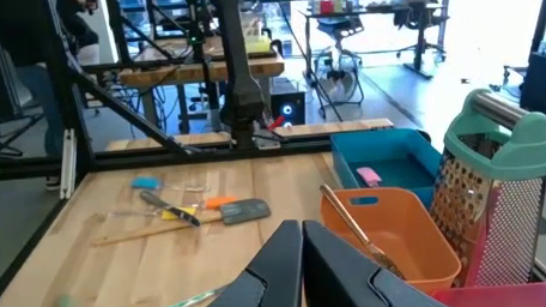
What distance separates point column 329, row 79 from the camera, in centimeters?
373.5 centimeters
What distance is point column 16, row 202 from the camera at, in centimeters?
248.4 centimeters
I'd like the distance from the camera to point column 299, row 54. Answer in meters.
4.279 meters
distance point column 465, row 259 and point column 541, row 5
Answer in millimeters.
3994 millimeters
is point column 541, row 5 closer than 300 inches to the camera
yes
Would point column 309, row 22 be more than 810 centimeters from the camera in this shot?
no
